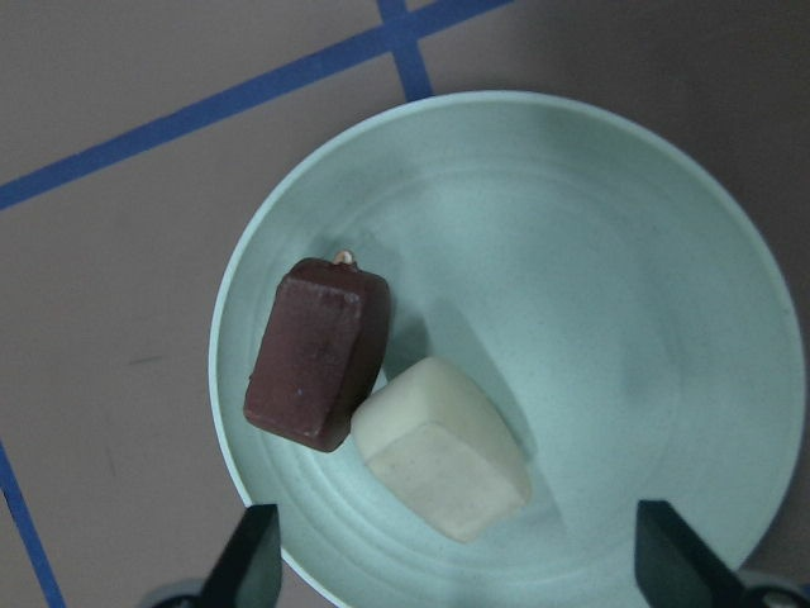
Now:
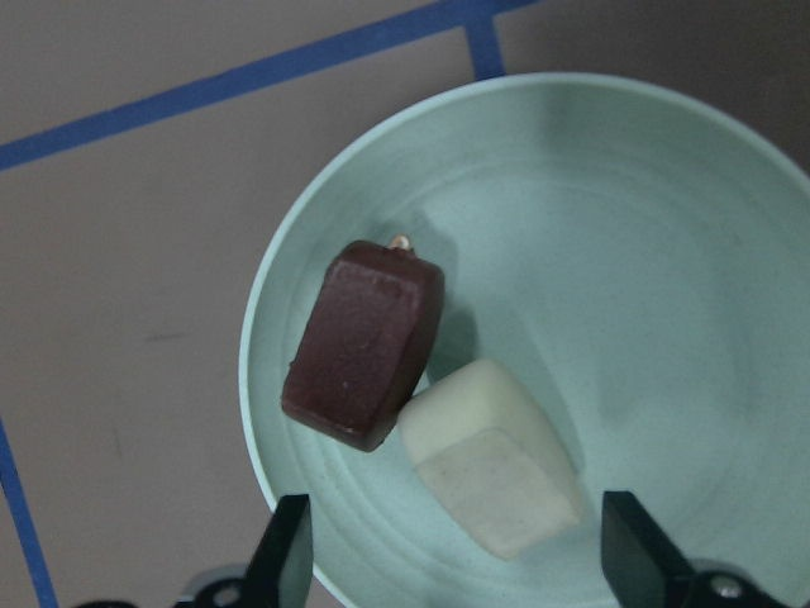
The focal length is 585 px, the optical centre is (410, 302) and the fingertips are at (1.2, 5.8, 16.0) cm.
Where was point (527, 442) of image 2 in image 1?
[466, 433]
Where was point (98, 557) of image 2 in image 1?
[102, 570]
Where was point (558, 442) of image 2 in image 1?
[508, 431]
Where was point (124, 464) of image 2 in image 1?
[118, 481]
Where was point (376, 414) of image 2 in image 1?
[330, 417]
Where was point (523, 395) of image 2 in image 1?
[465, 389]
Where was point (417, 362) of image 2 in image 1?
[367, 366]
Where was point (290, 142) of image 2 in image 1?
[243, 171]
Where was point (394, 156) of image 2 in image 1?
[334, 177]
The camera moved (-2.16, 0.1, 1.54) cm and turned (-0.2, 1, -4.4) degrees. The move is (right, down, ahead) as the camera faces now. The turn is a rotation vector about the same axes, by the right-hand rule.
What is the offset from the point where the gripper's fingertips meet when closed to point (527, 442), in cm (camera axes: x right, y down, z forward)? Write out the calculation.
Same point in image 1: (466, 433)
Lens distortion: small
Without the rotation = (466, 433) rotated by (0.2, -1, 4.4) degrees = (446, 434)
Parallax in x = 446 - 527 = -81 px
Pixels from centre = 446 - 410 = 36 px
Depth = (focal length × move right - pixels from centre × move ahead) / parallax = (585 × (-2.16) - 36 × 1.54) / (-81) = (-1263.6 - 55.44) / (-81) = -1319.04 / (-81) = 16.3 cm
Right of the camera = (x - centre x) × depth / focal length = (527 - 410) × 16.3 / 585 = 3.3 cm
Down from the camera = (y - centre y) × depth / focal length = (442 - 302) × 16.3 / 585 = 3.9 cm
Offset = (right, down, depth) - fingertips = (3.3, 3.9, 16.3) - (1.2, 5.8, 16.0) = (2.1, -1.9, 0.3) cm
Between the fingers? no
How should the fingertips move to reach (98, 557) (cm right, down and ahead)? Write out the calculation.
Same point in image 1: (102, 570)
Lens distortion: small
Without the rotation = (102, 570) rotated by (0.2, -1, 4.4) degrees = (70, 545)
Parallax in x = 70 - 98 = -28 px
Pixels from centre = 70 - 410 = -340 px
Depth = (focal length × move right - pixels from centre × move ahead) / parallax = (585 × (-2.16) - (-340) × 1.54) / (-28) = (-1263.6 - (-523.6)) / (-28) = -740 / (-28) = 26.4 cm
Right of the camera = (x - centre x) × depth / focal length = (98 - 410) × 26.4 / 585 = -14.1 cm
Down from the camera = (y - centre y) × depth / focal length = (557 - 302) × 26.4 / 585 = 11.5 cm
Offset = (right, down, depth) - fingertips = (-14.1, 11.5, 26.4) - (1.2, 5.8, 16.0) = (-15.3, 5.7, 10.4) cm
Between the fingers? no
